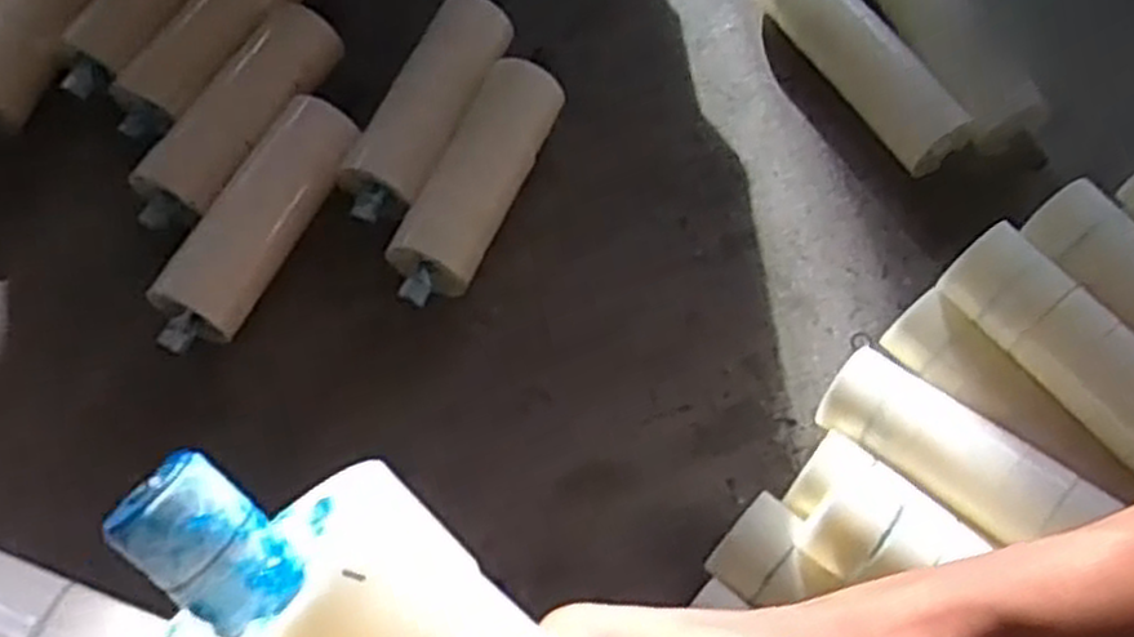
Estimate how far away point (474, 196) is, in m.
0.701
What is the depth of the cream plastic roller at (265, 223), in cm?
68.9
